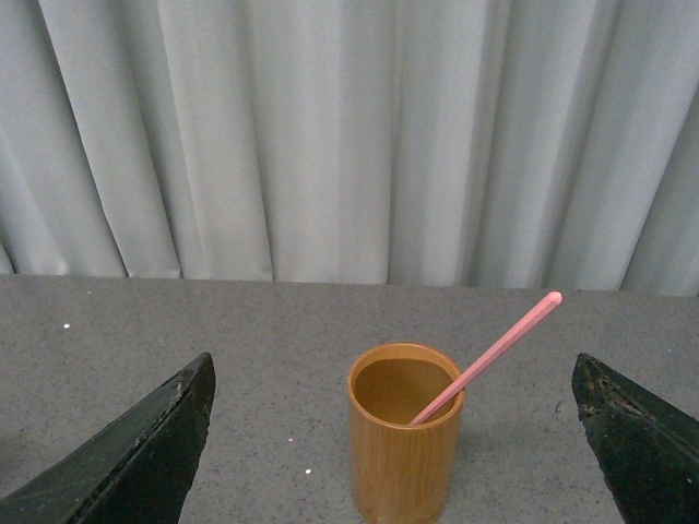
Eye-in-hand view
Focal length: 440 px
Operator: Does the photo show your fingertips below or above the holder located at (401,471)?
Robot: above
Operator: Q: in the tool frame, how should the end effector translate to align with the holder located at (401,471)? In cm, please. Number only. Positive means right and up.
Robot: 2.7, -19.8
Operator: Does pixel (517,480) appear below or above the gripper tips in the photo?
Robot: below
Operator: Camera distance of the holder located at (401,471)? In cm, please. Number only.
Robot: 29.5
